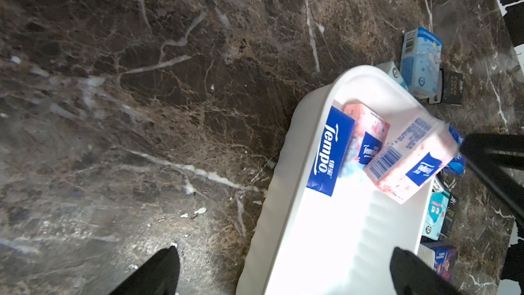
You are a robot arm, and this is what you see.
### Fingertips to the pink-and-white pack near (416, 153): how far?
about 5.7in

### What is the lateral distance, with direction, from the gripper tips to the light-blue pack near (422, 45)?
6.6in to the right

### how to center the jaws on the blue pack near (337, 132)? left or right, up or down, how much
1.6in to the right / 0.4in up

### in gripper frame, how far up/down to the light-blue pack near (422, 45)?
2.7in up

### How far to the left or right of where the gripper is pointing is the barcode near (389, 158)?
3.7in to the right

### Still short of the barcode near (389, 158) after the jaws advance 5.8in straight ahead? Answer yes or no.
no

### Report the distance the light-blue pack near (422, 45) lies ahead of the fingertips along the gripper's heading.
about 8.8in

